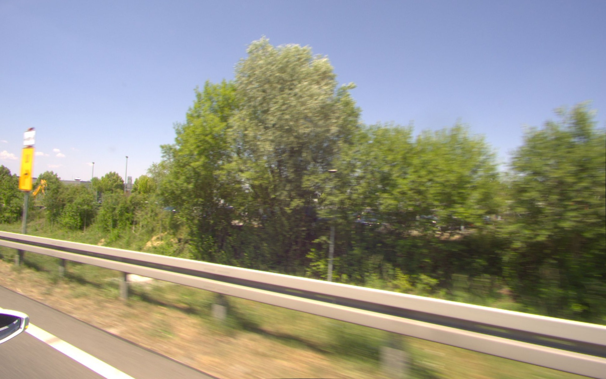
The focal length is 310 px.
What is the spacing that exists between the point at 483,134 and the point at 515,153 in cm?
183

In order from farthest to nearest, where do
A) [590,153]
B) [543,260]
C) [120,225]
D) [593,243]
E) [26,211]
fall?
[26,211] → [120,225] → [543,260] → [593,243] → [590,153]

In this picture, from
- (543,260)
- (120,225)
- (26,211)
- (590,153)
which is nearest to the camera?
(590,153)

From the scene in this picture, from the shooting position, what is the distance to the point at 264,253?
16.0 m

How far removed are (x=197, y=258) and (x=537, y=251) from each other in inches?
677

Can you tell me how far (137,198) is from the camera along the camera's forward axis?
1004 inches

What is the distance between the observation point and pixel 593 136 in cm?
925

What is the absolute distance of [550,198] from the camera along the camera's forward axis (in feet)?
35.1

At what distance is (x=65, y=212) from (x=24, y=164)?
27.0m

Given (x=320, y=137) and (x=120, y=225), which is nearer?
(x=320, y=137)

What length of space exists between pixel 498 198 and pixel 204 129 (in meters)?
11.7

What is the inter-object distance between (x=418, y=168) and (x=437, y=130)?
3.48 meters

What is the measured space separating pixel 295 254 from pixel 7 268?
491 inches

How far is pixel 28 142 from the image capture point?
6.86m

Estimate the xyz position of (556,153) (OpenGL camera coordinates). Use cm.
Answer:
(761, 121, -932)

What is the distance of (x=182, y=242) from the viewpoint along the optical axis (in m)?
20.5

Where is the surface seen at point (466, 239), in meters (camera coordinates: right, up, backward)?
(6.91, -1.83, -13.18)

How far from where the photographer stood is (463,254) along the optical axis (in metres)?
14.1

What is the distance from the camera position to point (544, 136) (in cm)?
1001

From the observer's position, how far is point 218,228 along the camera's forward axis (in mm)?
19225

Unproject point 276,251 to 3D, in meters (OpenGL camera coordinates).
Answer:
(-1.39, -2.74, -15.76)

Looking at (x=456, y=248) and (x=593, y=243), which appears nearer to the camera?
(x=593, y=243)

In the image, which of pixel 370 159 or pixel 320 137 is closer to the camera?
pixel 370 159
